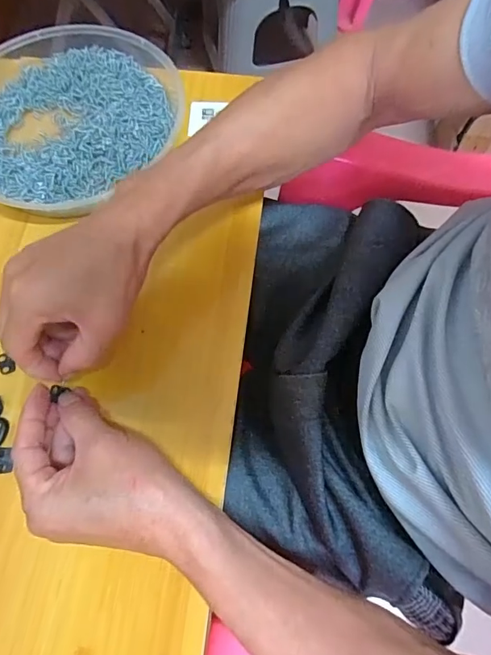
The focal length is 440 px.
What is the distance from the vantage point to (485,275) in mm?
282

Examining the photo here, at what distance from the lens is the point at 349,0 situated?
1169 mm

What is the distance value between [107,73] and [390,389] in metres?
0.418

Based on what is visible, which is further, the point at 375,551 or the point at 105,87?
the point at 105,87

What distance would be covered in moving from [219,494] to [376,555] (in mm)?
129

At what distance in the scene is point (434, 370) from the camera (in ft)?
1.016

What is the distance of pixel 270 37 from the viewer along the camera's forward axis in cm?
117.9

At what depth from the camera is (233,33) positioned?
92.7cm

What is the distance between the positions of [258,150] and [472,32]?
0.146 meters

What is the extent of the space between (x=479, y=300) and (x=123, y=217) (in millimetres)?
235

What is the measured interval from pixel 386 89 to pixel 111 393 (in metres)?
0.311

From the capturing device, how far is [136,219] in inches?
11.14

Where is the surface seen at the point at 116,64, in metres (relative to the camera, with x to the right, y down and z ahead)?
(-0.138, -0.280, 0.447)

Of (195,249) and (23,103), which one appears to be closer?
(195,249)

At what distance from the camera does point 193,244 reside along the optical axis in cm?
38.7

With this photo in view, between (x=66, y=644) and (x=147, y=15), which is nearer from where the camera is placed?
(x=66, y=644)

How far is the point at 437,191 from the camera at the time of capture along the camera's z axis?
0.452 m

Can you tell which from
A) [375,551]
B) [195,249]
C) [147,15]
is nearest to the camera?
[375,551]

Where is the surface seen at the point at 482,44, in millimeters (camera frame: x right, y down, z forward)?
(141, -169, 263)

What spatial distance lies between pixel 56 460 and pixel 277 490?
0.627 feet

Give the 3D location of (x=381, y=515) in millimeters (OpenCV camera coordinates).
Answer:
(103, 144, 349)

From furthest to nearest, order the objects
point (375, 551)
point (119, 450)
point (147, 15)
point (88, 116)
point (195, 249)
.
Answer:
point (147, 15), point (88, 116), point (195, 249), point (375, 551), point (119, 450)

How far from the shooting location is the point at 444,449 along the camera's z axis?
29.7 centimetres
